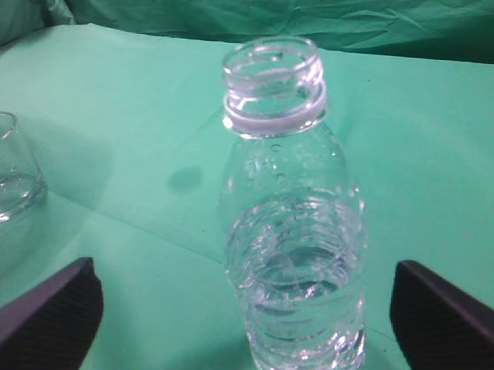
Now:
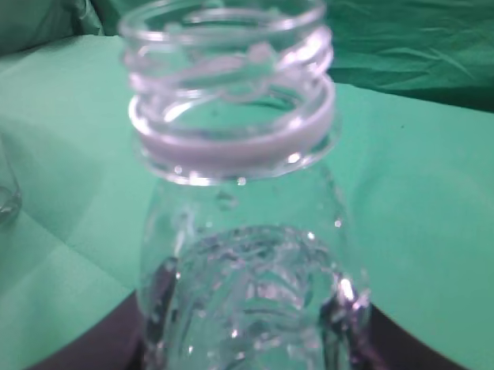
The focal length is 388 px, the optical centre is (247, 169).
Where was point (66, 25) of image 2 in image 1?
[37, 18]
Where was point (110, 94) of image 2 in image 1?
[99, 81]
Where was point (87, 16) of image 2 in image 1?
[57, 7]
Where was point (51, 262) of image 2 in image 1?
[90, 227]
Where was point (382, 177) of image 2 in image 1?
[357, 125]
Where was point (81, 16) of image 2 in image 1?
[50, 8]
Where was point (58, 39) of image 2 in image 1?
[31, 32]
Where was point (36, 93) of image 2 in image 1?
[26, 88]
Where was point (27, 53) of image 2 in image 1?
[4, 50]
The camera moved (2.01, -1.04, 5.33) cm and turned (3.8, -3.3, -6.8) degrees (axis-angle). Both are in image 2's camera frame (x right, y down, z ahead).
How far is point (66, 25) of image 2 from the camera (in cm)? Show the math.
Match in image 1: (37, 18)
Lens distortion: small
Without the rotation = (37, 18) rotated by (-3.8, 3.3, 6.8) degrees = (86, 29)
Parallax in x = 86 - 66 = 20 px
Pixels from centre = 86 - 247 = -161 px
Depth = (focal length * move right - pixels from centre * move ahead) / parallax = (388 * 2.01 - (-161) * 5.33) / 20 = (779.88 - (-858.13)) / 20 = 1638.01 / 20 = 81.9 cm
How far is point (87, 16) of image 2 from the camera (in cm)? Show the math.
Match in image 1: (57, 7)
Lens distortion: small
Without the rotation = (57, 7) rotated by (-3.8, 3.3, 6.8) degrees = (106, 21)
Parallax in x = 106 - 87 = 19 px
Pixels from centre = 106 - 247 = -141 px
Depth = (focal length * move right - pixels from centre * move ahead) / parallax = (388 * 2.01 - (-141) * 5.33) / 19 = (779.88 - (-751.53)) / 19 = 1531.41 / 19 = 80.6 cm
